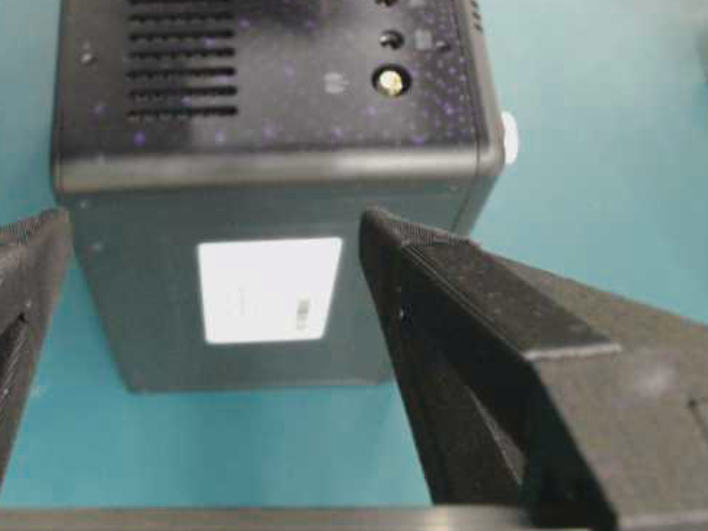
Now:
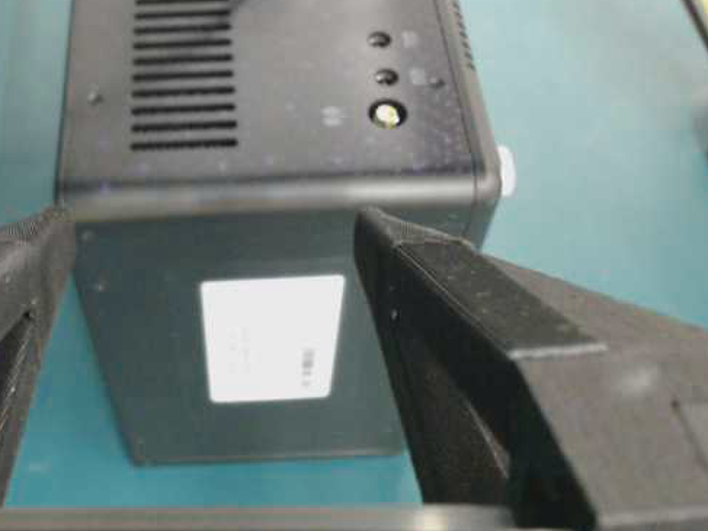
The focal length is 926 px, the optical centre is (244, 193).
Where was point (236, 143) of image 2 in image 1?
[235, 111]
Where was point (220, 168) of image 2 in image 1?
[218, 139]
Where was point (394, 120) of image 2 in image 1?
[398, 87]
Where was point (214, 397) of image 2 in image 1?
[210, 339]
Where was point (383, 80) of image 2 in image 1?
[387, 42]
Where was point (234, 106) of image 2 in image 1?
[234, 70]
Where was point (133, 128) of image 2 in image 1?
[129, 93]
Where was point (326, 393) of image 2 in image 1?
[320, 335]
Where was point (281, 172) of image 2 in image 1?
[281, 143]
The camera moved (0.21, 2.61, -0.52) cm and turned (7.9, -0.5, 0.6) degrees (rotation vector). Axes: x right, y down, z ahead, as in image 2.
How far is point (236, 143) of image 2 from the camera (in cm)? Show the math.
In image 1: (235, 111)
Lens distortion: small
Corrected for the turn = (235, 111) rotated by (-7.9, 0.5, -0.6) degrees = (243, 239)
Parallax in y = 239 - 143 = 96 px
Pixels from centre = 239 - 193 = 46 px
Depth = (focal length · move down - pixels from centre · move ahead) / parallax = (926 · 2.61 - 46 · (-0.52)) / 96 = (2416.86 - (-23.92)) / 96 = 2440.78 / 96 = 25.4 cm
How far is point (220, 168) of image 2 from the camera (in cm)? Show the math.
In image 1: (218, 139)
Lens distortion: small
Corrected for the turn = (218, 139) rotated by (-7.9, 0.5, -0.6) degrees = (226, 267)
Parallax in y = 267 - 168 = 99 px
Pixels from centre = 267 - 193 = 74 px
Depth = (focal length · move down - pixels from centre · move ahead) / parallax = (926 · 2.61 - 74 · (-0.52)) / 99 = (2416.86 - (-38.48)) / 99 = 2455.34 / 99 = 24.8 cm
